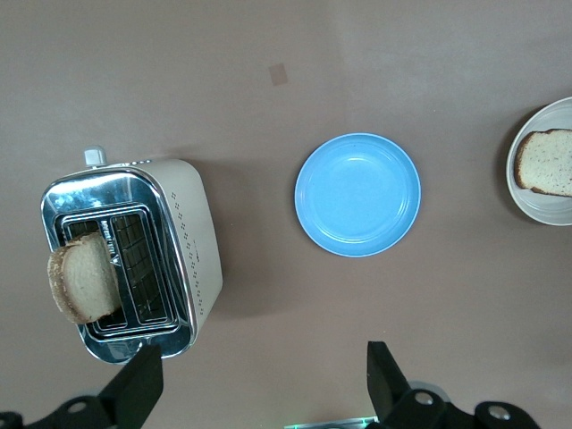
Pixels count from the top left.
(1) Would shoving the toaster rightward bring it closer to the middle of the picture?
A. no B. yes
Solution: B
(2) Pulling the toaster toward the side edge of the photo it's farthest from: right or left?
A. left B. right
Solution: B
